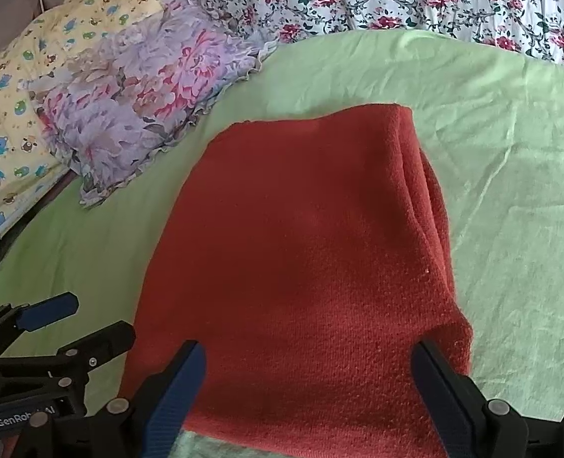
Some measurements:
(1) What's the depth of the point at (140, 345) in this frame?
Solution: 20.4 cm
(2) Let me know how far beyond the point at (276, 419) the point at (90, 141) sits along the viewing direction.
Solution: 28.6 cm
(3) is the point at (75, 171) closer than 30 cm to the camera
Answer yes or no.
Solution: no
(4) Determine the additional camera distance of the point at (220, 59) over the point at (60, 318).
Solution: 26.6 cm
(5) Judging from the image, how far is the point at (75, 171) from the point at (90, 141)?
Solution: 10.1 cm
